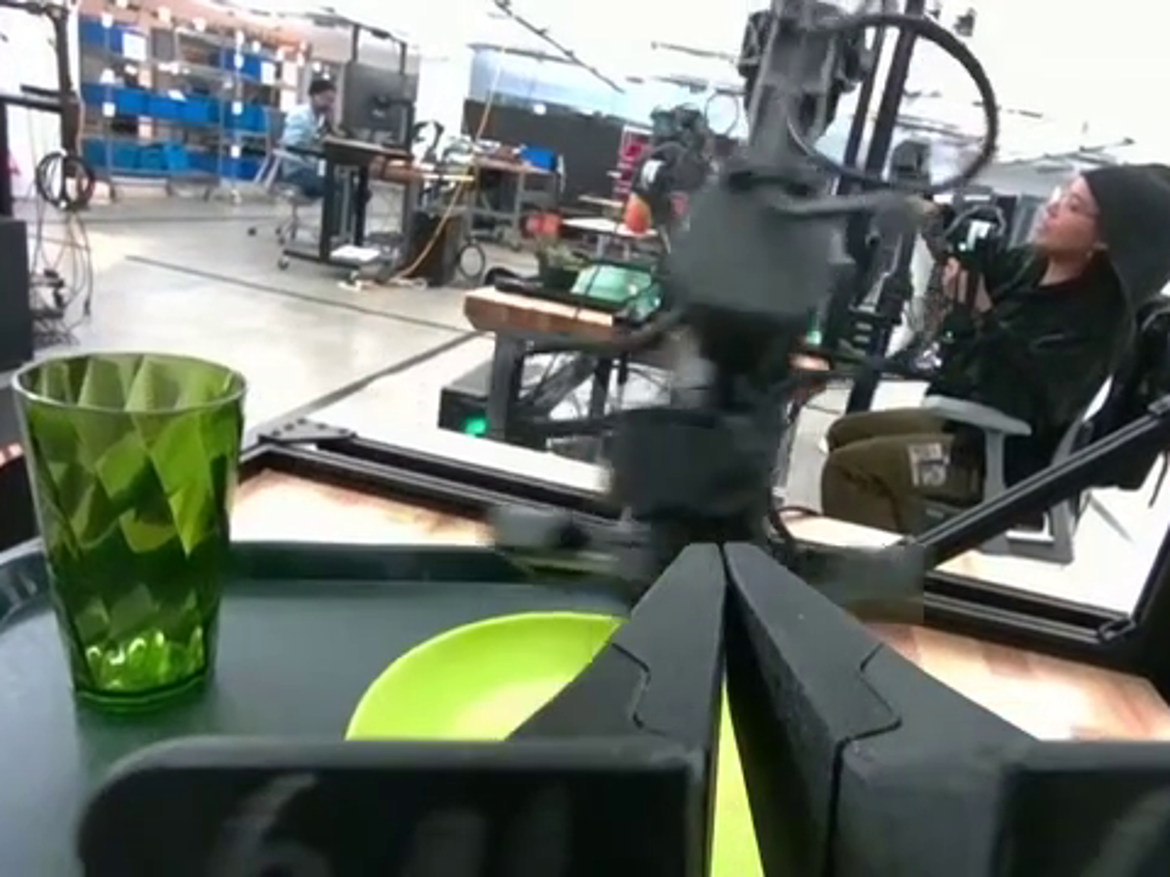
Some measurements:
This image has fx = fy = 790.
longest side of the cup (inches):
7
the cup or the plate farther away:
plate
